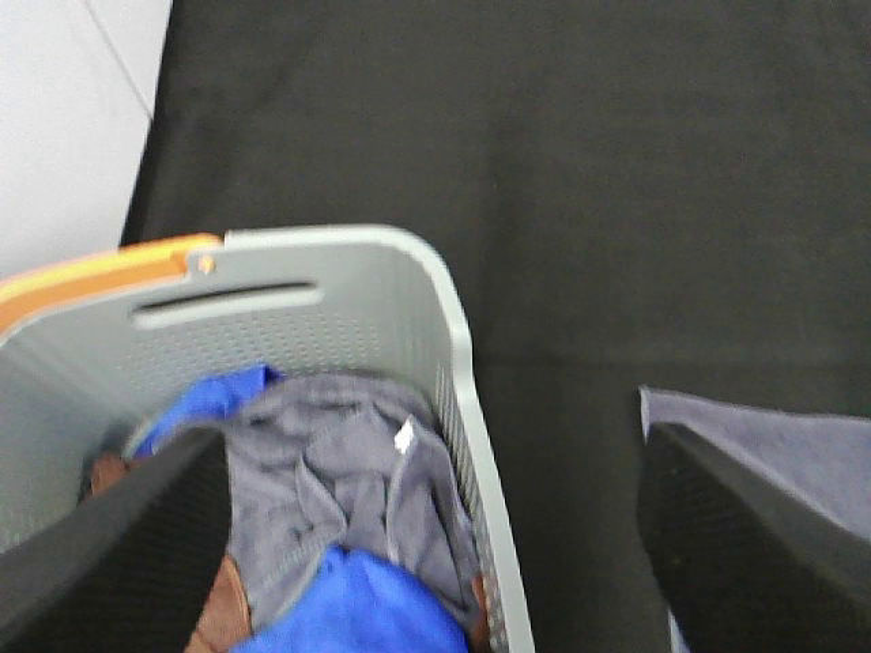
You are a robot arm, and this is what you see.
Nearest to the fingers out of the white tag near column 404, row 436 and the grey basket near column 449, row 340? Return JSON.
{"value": "grey basket"}
